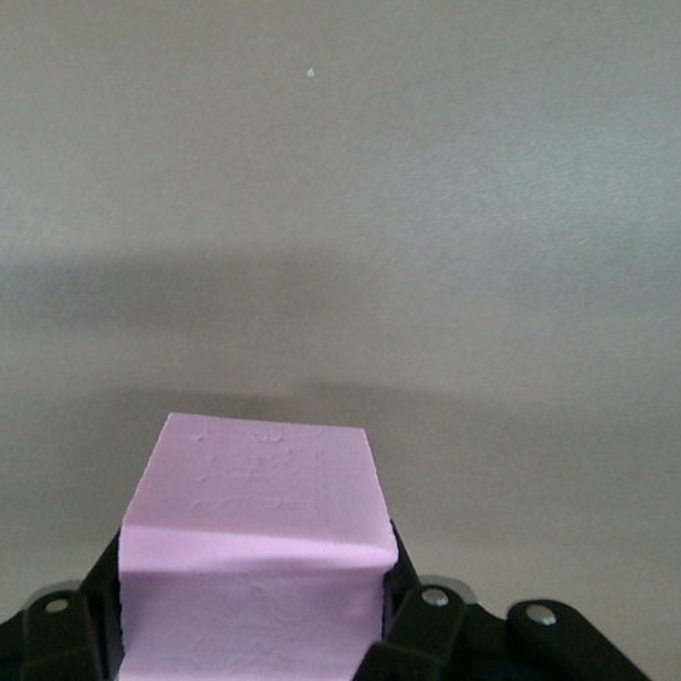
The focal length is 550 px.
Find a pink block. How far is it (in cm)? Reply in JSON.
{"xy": [257, 539], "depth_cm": 11.9}
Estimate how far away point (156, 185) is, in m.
0.222
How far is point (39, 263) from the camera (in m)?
0.229
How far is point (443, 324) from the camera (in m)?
0.226
